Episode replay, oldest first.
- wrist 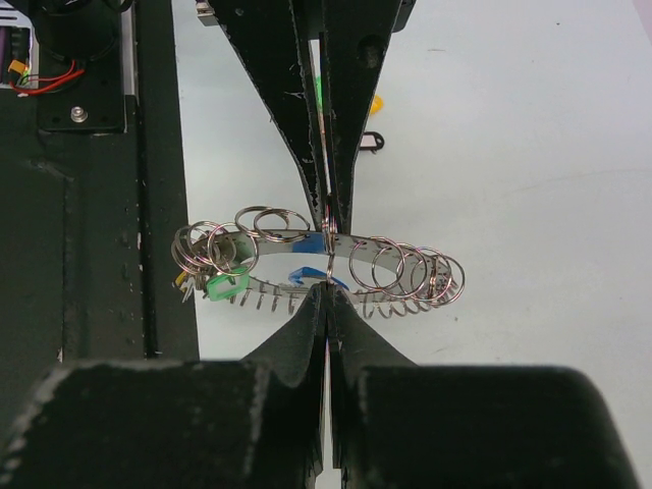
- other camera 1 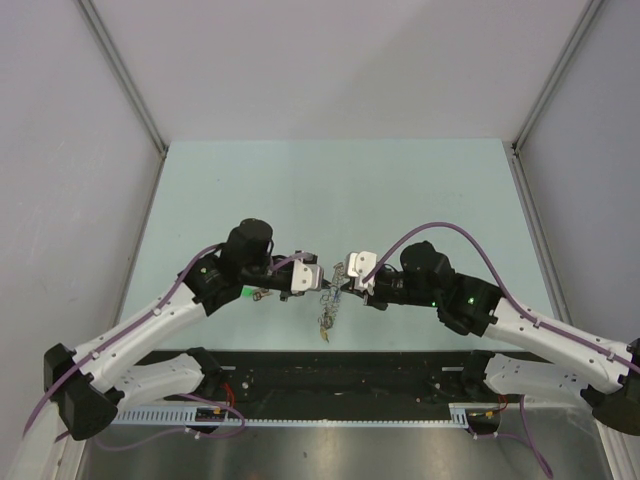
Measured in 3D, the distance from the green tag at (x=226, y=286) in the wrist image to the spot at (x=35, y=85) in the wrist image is 0.318 m.
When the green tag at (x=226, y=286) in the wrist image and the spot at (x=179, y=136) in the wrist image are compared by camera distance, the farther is the spot at (x=179, y=136) in the wrist image.
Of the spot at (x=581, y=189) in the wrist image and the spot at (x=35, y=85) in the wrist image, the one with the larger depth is the spot at (x=581, y=189) in the wrist image.
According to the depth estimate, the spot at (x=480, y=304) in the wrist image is 0.414 m from the camera.
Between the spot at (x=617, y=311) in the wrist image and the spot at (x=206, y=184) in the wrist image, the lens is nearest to the spot at (x=206, y=184) in the wrist image.
